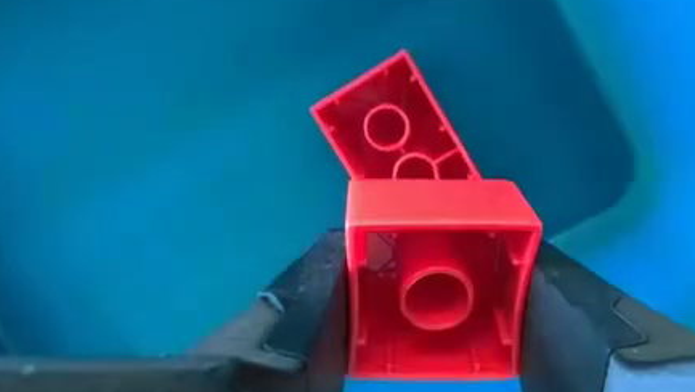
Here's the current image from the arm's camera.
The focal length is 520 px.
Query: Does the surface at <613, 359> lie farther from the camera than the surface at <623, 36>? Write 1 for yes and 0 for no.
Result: 0
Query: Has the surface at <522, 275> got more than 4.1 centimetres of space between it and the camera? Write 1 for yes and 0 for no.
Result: 1
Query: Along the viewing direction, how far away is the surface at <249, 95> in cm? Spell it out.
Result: Eighteen centimetres.
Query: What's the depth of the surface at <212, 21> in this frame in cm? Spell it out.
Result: Seventeen centimetres.
